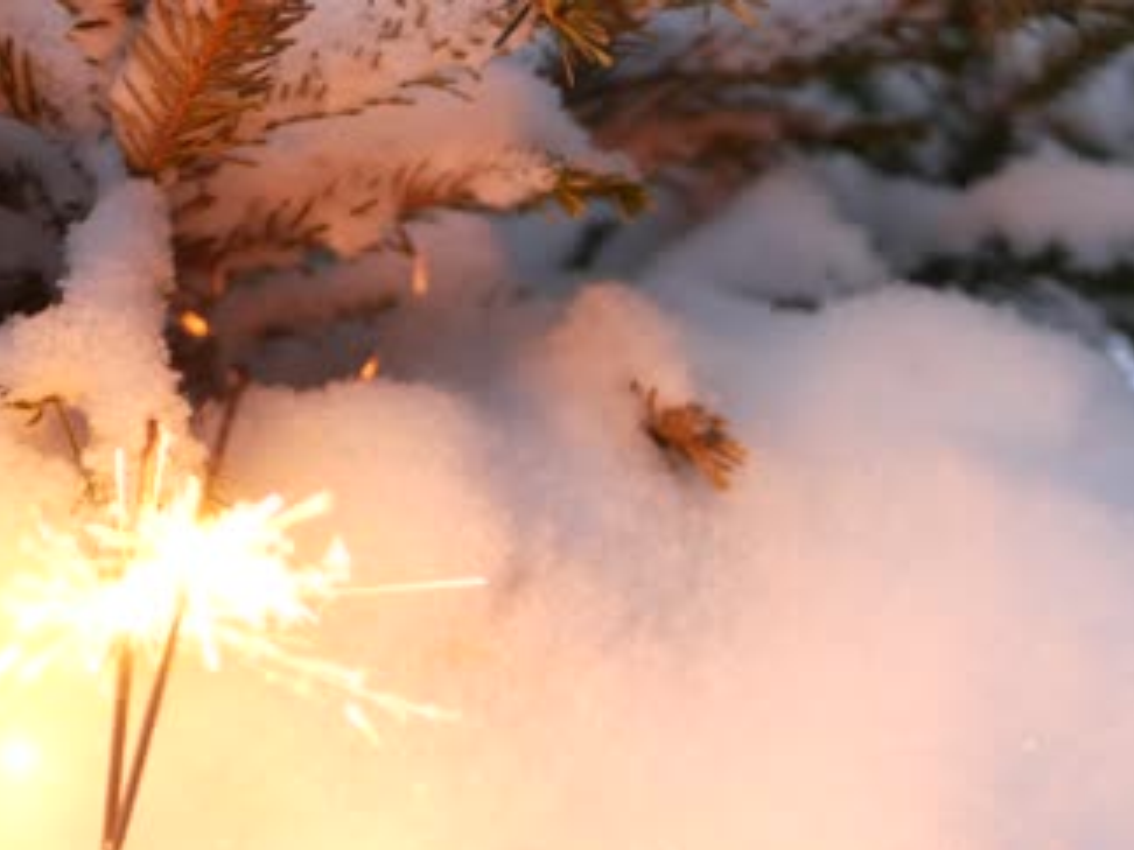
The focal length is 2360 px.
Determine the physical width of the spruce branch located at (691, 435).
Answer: 0.8 inches
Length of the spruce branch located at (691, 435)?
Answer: 1.8 inches
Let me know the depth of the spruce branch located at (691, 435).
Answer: 31.6 inches
